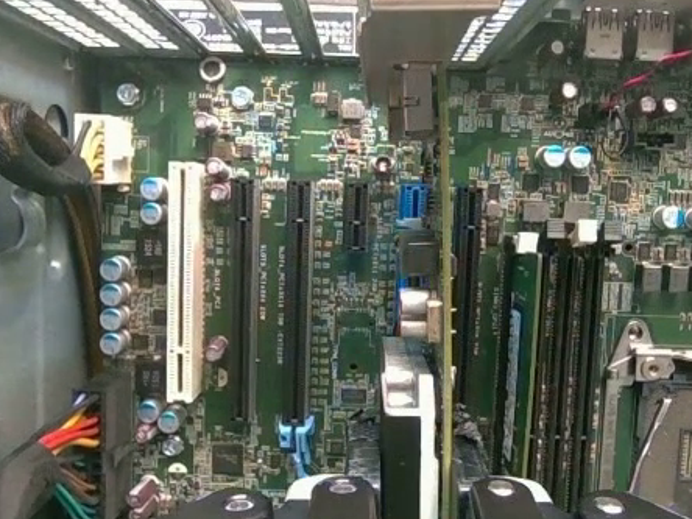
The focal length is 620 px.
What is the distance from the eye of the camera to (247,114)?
227 mm

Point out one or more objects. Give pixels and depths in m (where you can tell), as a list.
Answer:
- gpu (409,406)
- motherboard (334,180): 0.228 m

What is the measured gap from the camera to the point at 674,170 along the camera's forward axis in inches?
8.79

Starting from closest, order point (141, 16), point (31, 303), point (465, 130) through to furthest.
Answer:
point (141, 16) < point (31, 303) < point (465, 130)

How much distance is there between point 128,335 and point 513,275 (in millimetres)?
144

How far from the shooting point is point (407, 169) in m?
0.23

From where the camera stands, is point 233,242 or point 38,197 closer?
point 38,197

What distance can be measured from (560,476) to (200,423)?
0.14m

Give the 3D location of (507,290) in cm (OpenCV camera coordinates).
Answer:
(6.0, 1.2, 22.7)

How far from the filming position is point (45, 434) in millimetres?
196

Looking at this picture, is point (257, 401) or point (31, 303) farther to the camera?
point (257, 401)

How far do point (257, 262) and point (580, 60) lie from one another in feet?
0.46

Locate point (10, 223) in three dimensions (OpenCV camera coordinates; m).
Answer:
(-0.100, -0.011, 0.187)

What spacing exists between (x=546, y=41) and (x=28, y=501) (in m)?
0.22

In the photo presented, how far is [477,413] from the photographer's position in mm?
234

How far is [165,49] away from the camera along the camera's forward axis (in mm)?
213

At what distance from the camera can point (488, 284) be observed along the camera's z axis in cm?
23.0

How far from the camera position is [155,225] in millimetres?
230
